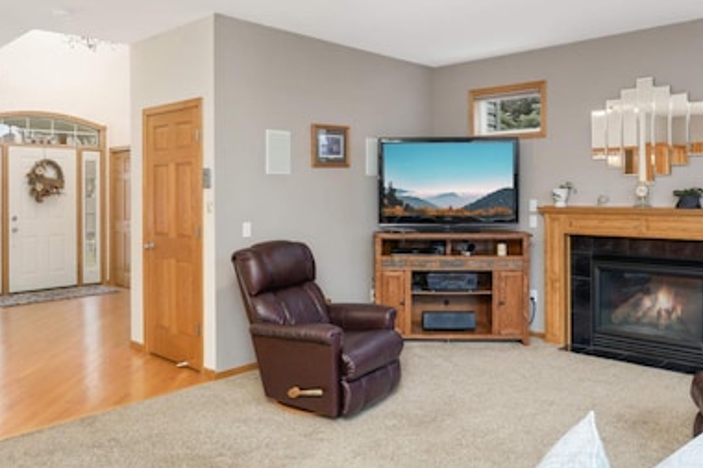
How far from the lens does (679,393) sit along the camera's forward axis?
3.93m

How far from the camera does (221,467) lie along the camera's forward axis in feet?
9.70

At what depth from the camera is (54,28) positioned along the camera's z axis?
173 inches

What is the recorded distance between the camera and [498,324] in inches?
203

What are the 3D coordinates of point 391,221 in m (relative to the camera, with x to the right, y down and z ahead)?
(0.37, -0.13, 5.34)

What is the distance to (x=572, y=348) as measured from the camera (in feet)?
16.5

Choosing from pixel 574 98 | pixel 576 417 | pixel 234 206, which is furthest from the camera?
pixel 574 98

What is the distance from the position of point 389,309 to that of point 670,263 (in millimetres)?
2342

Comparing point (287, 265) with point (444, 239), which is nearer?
point (287, 265)

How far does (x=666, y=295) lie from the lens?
15.5ft

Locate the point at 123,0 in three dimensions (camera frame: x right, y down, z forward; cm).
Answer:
(-153, -156, 379)

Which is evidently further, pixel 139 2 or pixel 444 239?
pixel 444 239

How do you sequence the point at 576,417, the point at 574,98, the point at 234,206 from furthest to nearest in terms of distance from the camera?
the point at 574,98, the point at 234,206, the point at 576,417

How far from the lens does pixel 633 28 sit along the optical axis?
4593mm

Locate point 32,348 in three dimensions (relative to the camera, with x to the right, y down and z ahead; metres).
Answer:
(-2.76, 0.98, 5.10)

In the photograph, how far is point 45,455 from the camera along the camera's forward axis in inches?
122

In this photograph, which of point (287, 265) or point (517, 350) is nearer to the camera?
point (287, 265)

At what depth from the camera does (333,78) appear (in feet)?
16.4

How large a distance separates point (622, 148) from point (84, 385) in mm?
4588

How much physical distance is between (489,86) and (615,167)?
1468 mm

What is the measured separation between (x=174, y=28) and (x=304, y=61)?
1.05m

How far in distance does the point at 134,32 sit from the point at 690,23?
4.40 meters

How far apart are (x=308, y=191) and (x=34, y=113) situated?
16.4 ft
